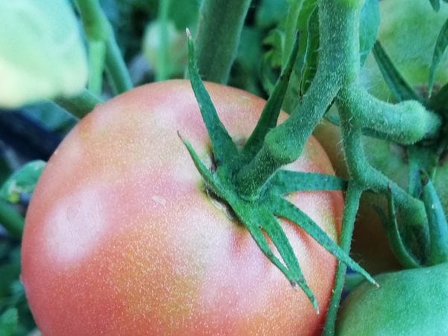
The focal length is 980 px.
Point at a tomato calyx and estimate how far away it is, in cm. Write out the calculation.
Position in the image: (271, 193)
Edge pixels: (188, 44), (317, 311)
Size in pixels = sqrt((317 - 188)^2 + (311 - 44)^2) = 297 px
Physical size: about 6.5 cm
Depth = focal length * physical size / size in pixels = 980 * 6.5 / 297 = 21.4 cm
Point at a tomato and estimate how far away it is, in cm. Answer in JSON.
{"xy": [168, 259], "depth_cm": 20.9}
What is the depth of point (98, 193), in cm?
21.3
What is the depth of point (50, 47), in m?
0.142
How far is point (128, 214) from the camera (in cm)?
21.0
